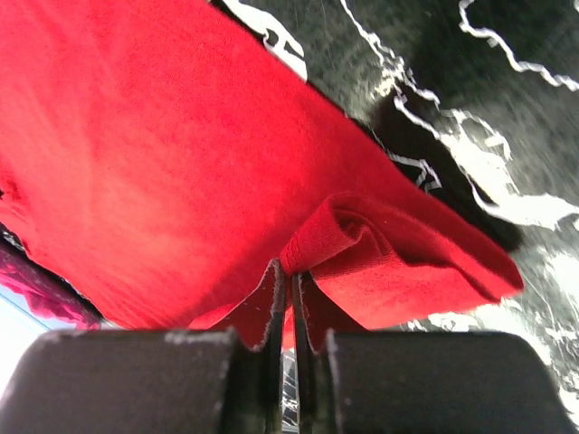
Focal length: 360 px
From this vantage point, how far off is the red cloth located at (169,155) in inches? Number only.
8.7
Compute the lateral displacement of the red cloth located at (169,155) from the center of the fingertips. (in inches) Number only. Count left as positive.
3.0
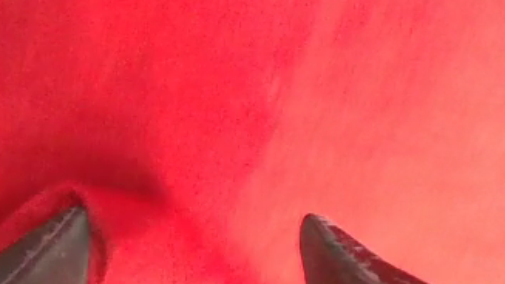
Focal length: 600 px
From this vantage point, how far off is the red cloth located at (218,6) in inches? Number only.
5.9
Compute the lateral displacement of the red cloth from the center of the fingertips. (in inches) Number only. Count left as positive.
-0.2
